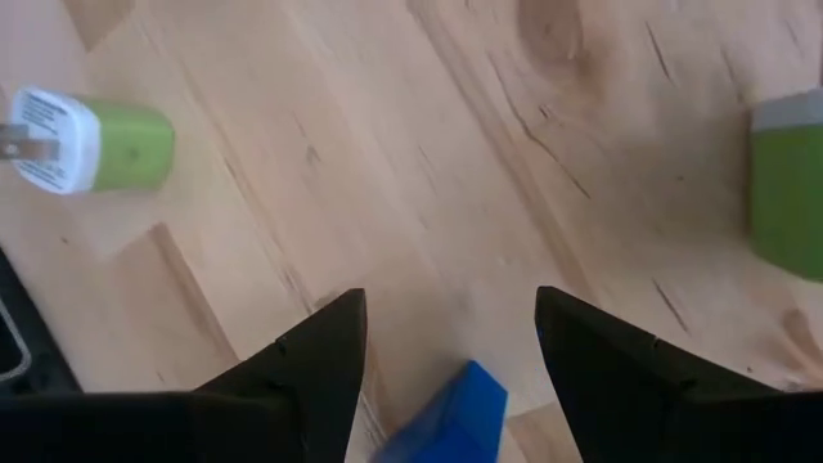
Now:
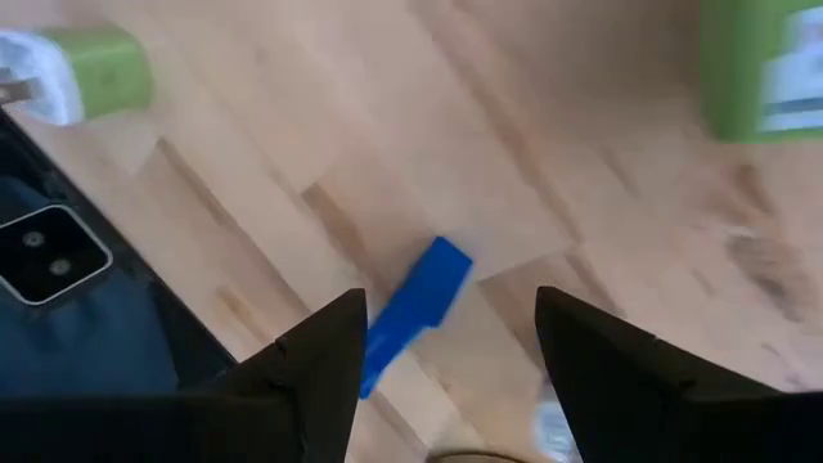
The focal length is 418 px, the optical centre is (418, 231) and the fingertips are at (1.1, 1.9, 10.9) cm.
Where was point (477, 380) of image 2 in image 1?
out of view
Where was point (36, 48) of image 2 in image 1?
[70, 111]
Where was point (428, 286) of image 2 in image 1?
[464, 424]
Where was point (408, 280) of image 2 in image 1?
[435, 413]
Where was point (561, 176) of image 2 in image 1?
[615, 303]
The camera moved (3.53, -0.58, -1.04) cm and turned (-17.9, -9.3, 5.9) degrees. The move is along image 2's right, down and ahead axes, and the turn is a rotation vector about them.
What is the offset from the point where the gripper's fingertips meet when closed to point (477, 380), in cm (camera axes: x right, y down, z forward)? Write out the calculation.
Same point in image 1: out of view, so can't triangulate
Estimated depth ≈ 18.2 cm
Right of the camera = (x − centre x) × depth / focal length = (477 − 418) × 18.2 / 418 = 2.6 cm
Down from the camera = (y − centre y) × depth / focal length = (380 − 231) × 18.2 / 418 = 6.5 cm
Offset = (right, down, depth) − fingertips = (2.6, 6.5, 18.2) − (1.1, 1.9, 10.9) = (1.5, 4.6, 7.3) cm
Between the fingers? no
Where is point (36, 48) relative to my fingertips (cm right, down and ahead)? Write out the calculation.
Same point in image 1: (70, 111)
Lens distortion: small
With the camera's turn undone = (70, 111) rotated by (17.9, 9.3, -5.9) degrees = (121, 12)
Parallax in x = 121 − 36 = 85 px
Pixels from centre = 121 − 418 = -297 px
Depth = (focal length × move right − pixels from centre × move ahead) / parallax = (418 × 3.53 − (-297) × (-1.04)) / 85 = (1475.54 − 308.88) / 85 = 1166.66 / 85 = 13.7 cm
Right of the camera ≈ -12.7 cm
Down from the camera ≈ -6.1 cm
Offset = (right, down, depth) − fingertips = (-12.7, -6.1, 13.7) − (1.1, 1.9, 10.9) = (-13.8, -8.0, 2.8) cm
Between the fingers? no
